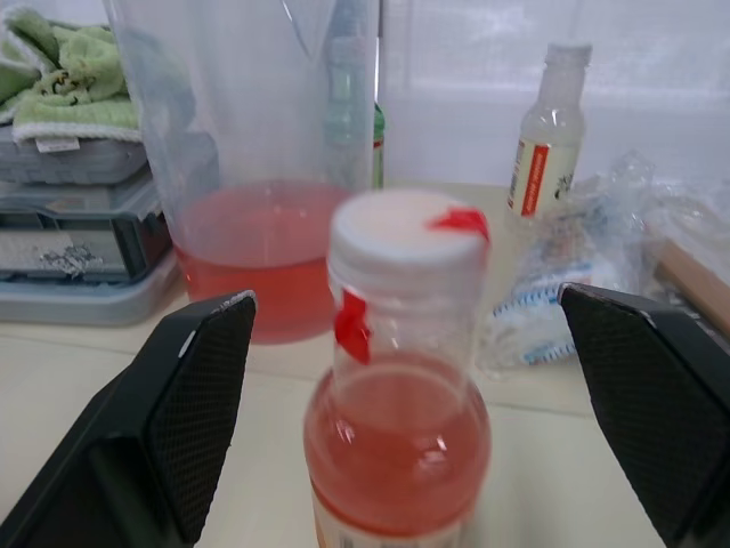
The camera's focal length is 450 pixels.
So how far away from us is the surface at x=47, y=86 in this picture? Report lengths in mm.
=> 357mm
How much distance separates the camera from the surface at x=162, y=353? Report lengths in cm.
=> 6.6cm
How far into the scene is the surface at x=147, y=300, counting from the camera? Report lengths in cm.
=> 37.0cm
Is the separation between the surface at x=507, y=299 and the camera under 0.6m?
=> yes
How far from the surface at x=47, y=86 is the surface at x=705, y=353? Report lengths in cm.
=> 45.4cm
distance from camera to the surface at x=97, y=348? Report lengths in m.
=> 0.350m
